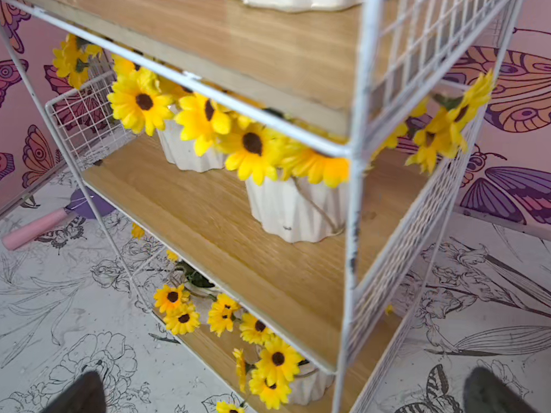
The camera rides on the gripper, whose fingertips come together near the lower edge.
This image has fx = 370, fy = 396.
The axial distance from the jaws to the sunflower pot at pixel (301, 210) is 6.3 inches.
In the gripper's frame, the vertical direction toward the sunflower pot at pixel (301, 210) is down.
